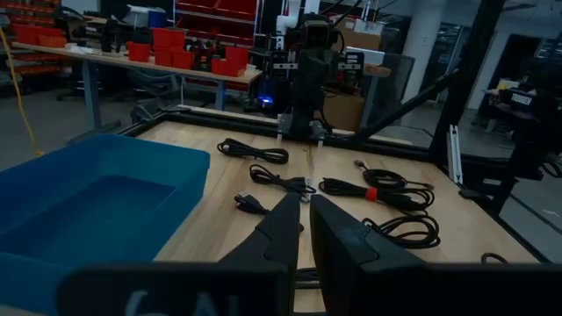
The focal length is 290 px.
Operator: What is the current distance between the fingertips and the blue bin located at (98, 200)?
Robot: 15.7in.
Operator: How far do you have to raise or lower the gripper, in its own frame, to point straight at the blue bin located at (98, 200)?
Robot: Down: 5.3in.
